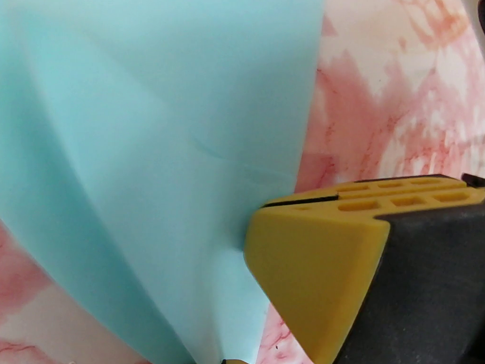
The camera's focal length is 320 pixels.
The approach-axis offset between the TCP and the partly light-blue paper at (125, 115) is 0.007 metres.
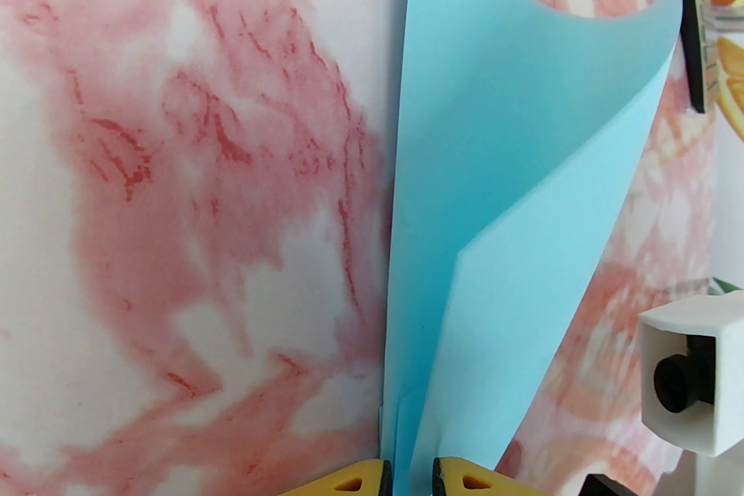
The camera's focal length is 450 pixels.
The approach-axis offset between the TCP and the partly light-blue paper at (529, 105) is 0.048 metres.
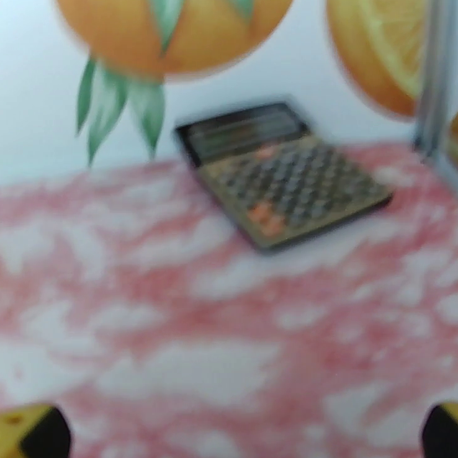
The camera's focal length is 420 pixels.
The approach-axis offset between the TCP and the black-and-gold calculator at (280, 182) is 0.288 metres.
